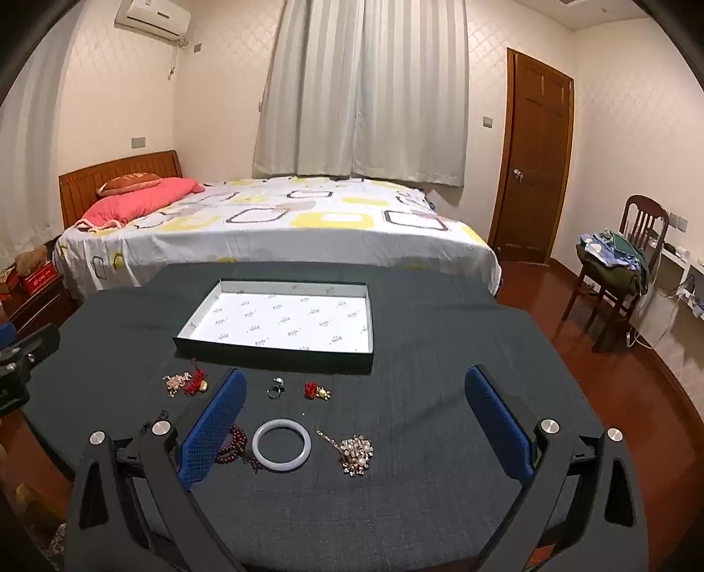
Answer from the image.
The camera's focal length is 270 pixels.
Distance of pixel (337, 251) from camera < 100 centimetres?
Yes

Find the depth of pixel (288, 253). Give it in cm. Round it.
Around 76 centimetres

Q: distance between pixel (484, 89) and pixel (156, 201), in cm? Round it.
Around 251 centimetres

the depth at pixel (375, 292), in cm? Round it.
Around 59 centimetres

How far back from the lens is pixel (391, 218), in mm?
Around 902 millimetres

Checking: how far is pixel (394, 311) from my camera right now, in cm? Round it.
Around 52 centimetres

